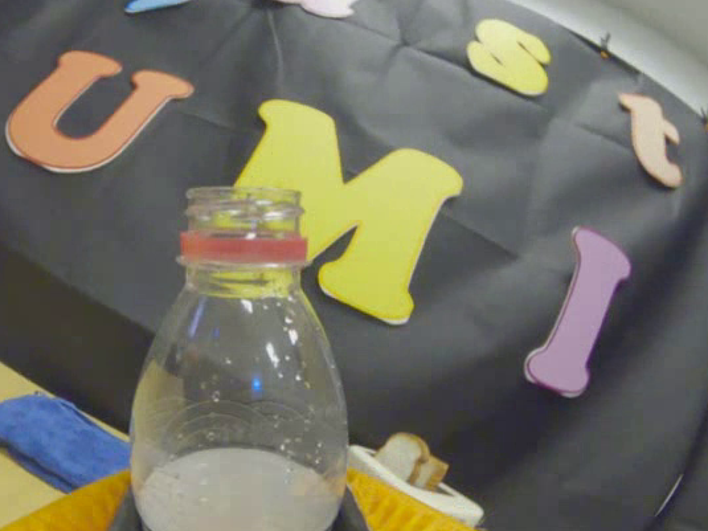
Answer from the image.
Operator: Estimate the distance between the camera and the point at column 230, row 294. [centimeters] Tell me briefly.
Robot: Maybe 10 centimetres.
Operator: Could you estimate how far the point at column 44, row 137 is from the camera? [centimeters] Tell me briefly.
Robot: It's about 60 centimetres away.
Operator: In terms of distance to the camera, which is greater: the point at column 17, row 423 or the point at column 159, row 106? Tell me briefly.
Robot: The point at column 159, row 106, it's more distant.
